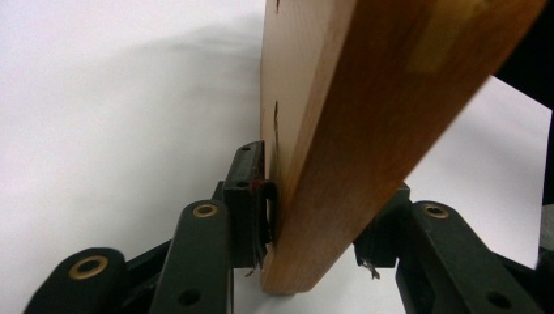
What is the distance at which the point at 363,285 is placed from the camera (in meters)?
0.13

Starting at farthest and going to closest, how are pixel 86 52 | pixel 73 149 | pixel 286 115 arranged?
1. pixel 86 52
2. pixel 73 149
3. pixel 286 115

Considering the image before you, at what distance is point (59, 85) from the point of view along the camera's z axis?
0.15m

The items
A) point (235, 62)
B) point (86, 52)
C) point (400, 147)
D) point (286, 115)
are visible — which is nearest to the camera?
point (400, 147)

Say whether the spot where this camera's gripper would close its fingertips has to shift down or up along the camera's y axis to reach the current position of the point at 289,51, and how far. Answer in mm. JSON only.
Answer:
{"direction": "up", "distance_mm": 35}

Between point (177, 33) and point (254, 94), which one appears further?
point (177, 33)

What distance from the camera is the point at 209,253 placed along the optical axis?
0.06 metres

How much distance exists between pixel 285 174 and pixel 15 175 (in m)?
0.13

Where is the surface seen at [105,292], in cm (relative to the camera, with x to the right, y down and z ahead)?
(-3.1, 2.4, 5.1)

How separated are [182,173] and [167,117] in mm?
40

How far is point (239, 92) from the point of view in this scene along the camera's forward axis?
0.19 m

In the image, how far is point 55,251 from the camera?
106 mm

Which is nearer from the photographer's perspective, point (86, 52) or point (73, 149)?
point (73, 149)

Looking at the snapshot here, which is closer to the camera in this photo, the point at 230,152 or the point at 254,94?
the point at 230,152

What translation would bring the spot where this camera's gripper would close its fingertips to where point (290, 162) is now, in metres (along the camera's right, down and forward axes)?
(-0.007, -0.006, -0.054)

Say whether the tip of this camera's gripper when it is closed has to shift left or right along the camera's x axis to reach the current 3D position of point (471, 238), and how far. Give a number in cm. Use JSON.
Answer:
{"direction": "right", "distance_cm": 3.3}

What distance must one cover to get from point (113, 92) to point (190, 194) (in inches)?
3.19

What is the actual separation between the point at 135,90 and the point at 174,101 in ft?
0.08

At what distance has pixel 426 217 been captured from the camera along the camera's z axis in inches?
2.70

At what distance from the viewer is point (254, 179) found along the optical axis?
76 mm

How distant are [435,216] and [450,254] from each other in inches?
0.54

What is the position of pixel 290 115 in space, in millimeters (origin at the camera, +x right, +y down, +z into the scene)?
(3, -9, 63)

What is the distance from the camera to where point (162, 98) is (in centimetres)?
16.9

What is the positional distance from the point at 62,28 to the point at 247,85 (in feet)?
0.42

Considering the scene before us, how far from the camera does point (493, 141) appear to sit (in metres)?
0.23

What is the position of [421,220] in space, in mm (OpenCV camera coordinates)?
(35, 15, 68)

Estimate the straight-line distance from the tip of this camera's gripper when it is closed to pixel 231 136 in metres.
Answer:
0.07
